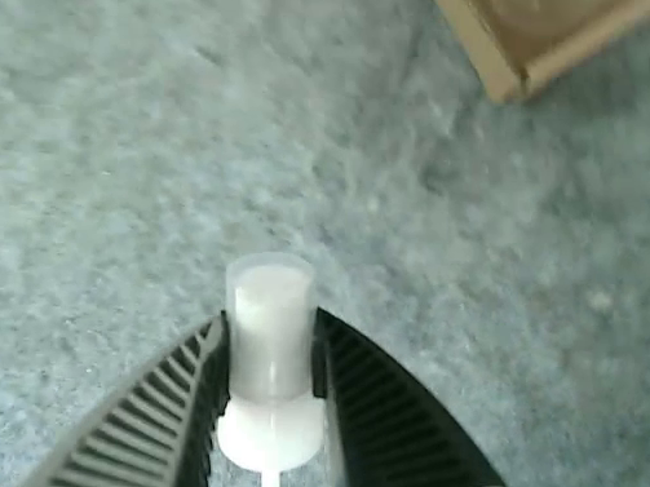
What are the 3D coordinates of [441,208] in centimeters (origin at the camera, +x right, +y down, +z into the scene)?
(4.4, -1.3, 22.5)

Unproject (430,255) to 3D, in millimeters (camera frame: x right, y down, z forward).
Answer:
(41, 5, 228)

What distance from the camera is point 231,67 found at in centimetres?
22.9

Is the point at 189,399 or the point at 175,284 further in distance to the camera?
the point at 175,284

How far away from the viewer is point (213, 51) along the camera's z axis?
0.229 metres

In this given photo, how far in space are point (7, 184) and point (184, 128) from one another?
0.085 m

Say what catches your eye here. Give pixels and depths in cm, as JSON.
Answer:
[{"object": "grey carpeted desk", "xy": [45, 149], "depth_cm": 24.4}]

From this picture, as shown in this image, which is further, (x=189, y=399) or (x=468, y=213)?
(x=468, y=213)

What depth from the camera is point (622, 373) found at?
22.5 cm

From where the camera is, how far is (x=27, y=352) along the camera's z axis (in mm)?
259

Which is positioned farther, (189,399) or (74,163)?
(74,163)

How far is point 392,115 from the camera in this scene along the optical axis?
22.2 cm

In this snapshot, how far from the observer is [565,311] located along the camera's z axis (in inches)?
8.85

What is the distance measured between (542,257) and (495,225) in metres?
0.021

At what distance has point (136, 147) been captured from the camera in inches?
9.38

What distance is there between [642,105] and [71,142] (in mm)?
219

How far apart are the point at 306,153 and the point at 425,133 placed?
0.150ft

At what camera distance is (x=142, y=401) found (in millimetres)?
99
